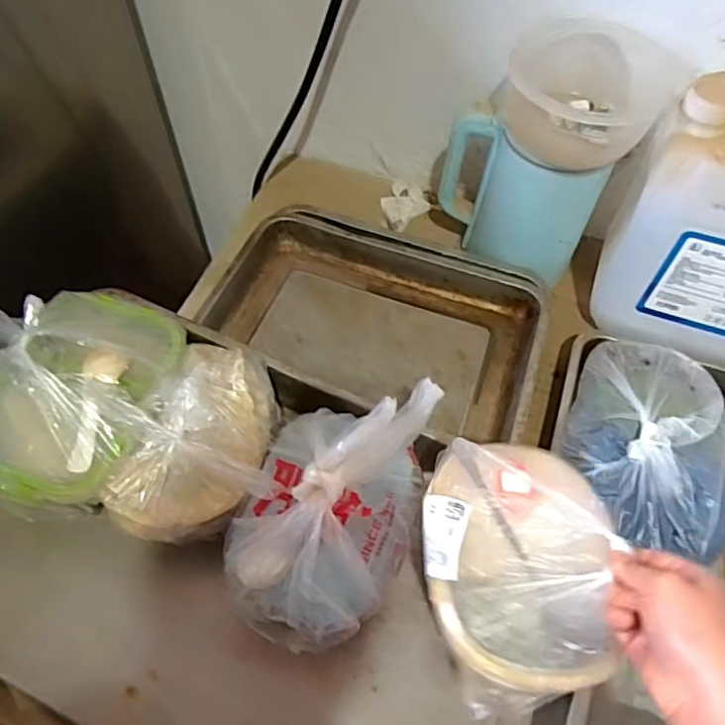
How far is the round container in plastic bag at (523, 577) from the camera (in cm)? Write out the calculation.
Endpoints: (520, 445), (520, 714)
Physical size ≈ 19.7 cm
Apparent size = 714 − 445 = 269 px
Focal length ≈ 580 px
Distance from the camera = focal length × physical size ÷ apparent size = 580 × 19.7 ÷ 269 = 42.5 cm
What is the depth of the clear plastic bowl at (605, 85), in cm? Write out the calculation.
Endpoints: (502, 83), (687, 83)
Physical size ≈ 20.6 cm
Apparent size = 687 − 502 = 185 px
Distance from the camera = focal length × physical size ÷ apparent size = 580 × 20.6 ÷ 185 = 64.6 cm
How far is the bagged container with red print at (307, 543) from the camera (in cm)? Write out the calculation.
Endpoints: (385, 397), (305, 652)
Physical size ≈ 22.2 cm
Apparent size = √((385 − 305)² + (652 − 397)²) = 267 px
Distance from the camera = focal length × physical size ÷ apparent size = 580 × 22.2 ÷ 267 = 48.2 cm
